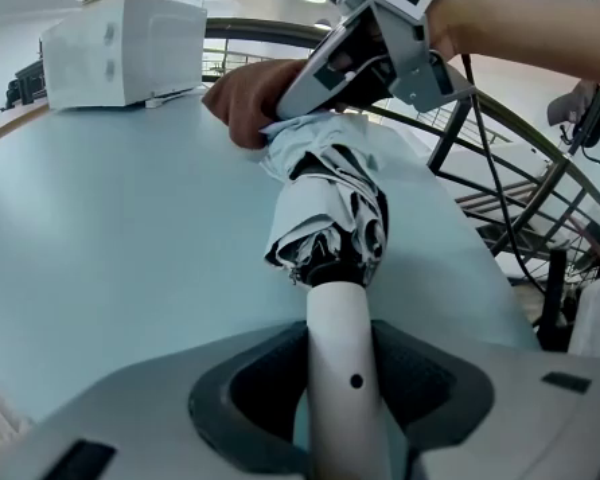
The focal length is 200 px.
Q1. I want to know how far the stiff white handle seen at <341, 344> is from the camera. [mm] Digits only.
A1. 85

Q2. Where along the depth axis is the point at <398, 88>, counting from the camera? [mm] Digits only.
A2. 128

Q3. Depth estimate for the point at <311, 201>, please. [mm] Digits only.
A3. 106

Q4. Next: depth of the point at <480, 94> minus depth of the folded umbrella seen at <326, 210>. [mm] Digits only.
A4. 372

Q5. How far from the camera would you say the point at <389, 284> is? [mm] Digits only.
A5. 143

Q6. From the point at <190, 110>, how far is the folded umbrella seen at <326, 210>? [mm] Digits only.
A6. 470

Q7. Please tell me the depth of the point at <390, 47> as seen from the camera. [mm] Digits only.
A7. 90

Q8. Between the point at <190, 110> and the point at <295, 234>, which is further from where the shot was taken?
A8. point at <190, 110>

